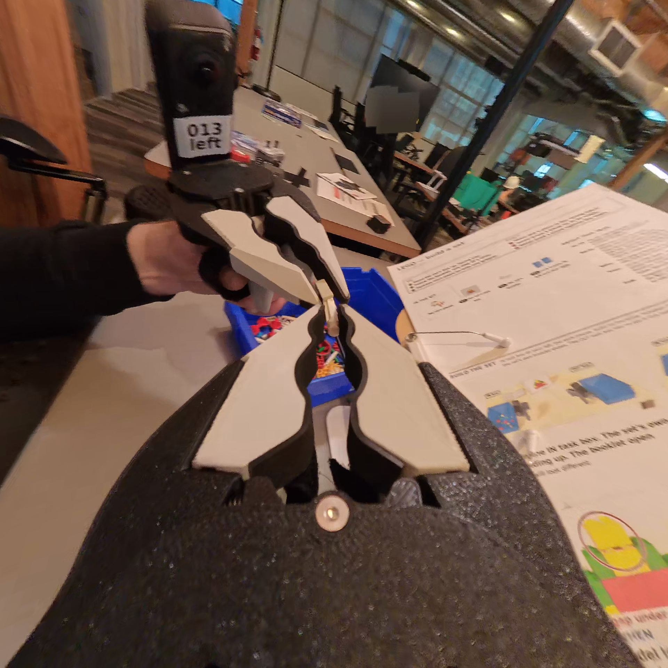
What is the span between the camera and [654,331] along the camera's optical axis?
231mm

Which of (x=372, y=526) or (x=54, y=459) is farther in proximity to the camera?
(x=54, y=459)

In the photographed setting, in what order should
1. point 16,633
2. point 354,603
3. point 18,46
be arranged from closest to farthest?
point 354,603, point 16,633, point 18,46

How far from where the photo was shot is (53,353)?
310mm

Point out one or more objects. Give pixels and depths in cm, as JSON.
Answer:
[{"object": "printed sheet", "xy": [542, 325], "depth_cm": 27.4}, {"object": "grey table", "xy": [108, 379], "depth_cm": 33.1}]

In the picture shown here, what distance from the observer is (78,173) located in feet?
1.62

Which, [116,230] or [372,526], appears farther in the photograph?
[116,230]

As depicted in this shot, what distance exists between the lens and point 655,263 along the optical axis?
26.5 centimetres

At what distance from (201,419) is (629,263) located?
394 millimetres

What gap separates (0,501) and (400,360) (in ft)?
1.16

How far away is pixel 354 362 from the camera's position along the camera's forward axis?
10.2 cm

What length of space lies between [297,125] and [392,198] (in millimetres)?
1557

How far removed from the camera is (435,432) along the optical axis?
0.232 ft

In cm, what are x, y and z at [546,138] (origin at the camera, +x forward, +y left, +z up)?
(177.3, -134.6, 123.6)

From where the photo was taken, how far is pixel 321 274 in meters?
0.17

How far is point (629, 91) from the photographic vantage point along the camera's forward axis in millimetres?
4265

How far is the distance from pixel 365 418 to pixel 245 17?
537.4 centimetres

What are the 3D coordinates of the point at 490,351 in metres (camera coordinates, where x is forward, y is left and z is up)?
(0.279, -0.156, -0.018)
